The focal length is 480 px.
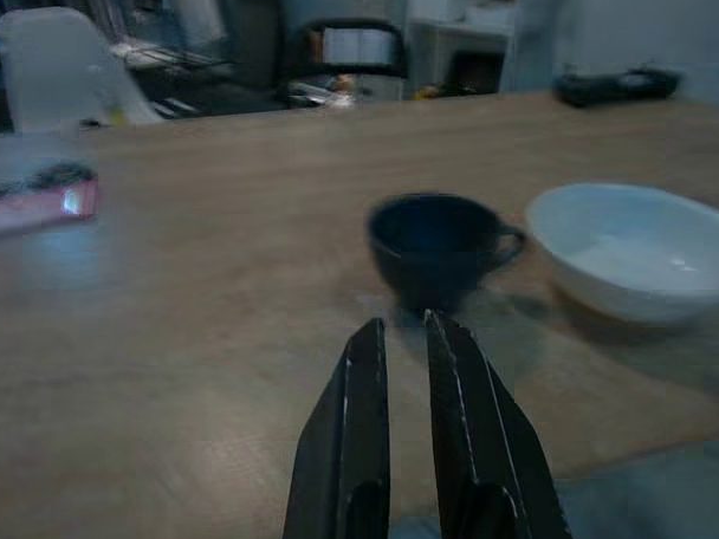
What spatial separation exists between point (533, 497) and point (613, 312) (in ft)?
0.979

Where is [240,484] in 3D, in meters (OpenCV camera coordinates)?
(-0.057, 0.103, 0.233)

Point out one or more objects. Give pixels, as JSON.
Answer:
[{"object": "cup", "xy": [434, 240]}]

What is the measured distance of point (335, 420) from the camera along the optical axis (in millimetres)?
73

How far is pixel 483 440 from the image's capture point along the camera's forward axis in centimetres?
6.8

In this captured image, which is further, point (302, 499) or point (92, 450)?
point (92, 450)

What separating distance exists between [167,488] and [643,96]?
2.898ft

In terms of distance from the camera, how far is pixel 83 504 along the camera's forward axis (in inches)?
8.93

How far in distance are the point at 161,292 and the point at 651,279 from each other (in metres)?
0.360

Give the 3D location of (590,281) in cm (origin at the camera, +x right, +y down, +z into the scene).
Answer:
(14.9, 0.8, 31.2)

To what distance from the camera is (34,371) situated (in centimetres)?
29.5

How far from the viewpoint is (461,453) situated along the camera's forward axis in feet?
0.221

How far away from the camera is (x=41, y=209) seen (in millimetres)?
470

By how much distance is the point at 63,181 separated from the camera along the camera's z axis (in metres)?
0.520

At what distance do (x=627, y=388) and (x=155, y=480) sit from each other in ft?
0.844

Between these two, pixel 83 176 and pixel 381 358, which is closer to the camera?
pixel 381 358

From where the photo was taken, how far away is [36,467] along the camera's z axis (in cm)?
24.2

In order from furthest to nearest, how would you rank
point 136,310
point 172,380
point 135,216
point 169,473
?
point 135,216 → point 136,310 → point 172,380 → point 169,473
